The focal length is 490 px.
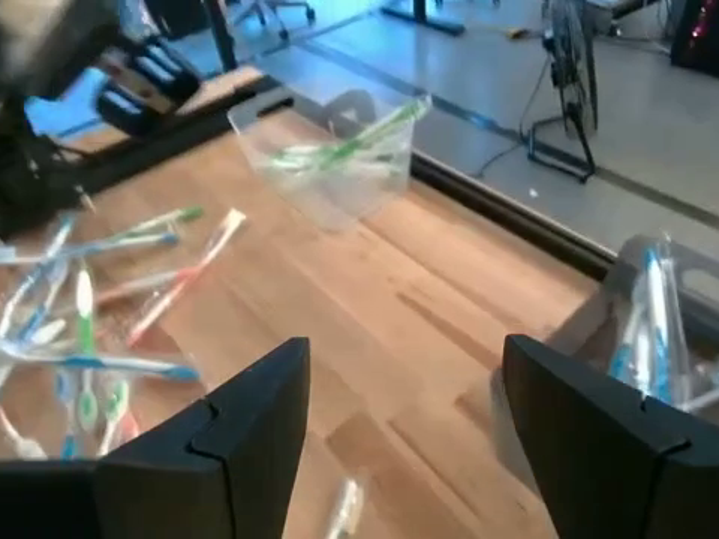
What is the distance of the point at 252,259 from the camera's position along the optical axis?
507mm

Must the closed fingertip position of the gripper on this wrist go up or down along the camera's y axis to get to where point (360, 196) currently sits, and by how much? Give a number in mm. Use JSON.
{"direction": "up", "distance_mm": 100}

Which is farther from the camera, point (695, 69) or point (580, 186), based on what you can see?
point (695, 69)

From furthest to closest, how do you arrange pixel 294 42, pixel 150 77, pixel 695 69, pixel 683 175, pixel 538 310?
1. pixel 294 42
2. pixel 695 69
3. pixel 683 175
4. pixel 538 310
5. pixel 150 77

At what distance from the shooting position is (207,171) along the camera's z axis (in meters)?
0.637

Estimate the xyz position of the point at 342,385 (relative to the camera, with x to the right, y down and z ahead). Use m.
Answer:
(-0.014, 0.093, 0.390)

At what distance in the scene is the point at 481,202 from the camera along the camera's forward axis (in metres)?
0.511

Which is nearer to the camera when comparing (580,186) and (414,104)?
(414,104)

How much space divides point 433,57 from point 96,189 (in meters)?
2.664

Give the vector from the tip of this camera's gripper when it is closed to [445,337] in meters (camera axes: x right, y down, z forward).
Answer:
(0.061, 0.040, 0.303)

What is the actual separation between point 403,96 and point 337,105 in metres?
2.045

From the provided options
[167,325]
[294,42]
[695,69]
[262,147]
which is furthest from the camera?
[294,42]

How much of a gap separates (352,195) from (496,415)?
28.9 centimetres

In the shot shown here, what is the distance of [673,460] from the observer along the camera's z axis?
55 mm

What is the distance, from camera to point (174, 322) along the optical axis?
45.7 cm

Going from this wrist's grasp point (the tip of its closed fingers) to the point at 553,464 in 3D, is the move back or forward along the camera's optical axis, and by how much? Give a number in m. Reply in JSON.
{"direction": "back", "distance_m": 0.027}

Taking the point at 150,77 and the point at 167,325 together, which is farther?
the point at 167,325

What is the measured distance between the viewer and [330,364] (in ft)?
1.330

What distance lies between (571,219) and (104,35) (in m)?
1.754

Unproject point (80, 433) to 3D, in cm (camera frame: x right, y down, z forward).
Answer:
(-21.6, 12.7, 37.5)

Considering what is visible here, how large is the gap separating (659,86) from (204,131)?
2481mm

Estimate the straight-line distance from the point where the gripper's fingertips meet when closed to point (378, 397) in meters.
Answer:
0.282

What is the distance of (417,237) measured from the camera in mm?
503

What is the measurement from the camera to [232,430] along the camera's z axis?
0.209ft

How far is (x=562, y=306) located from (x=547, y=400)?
368 millimetres

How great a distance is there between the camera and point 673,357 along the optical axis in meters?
0.308

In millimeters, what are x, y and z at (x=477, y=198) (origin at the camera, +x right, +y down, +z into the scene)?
(126, -76, 516)
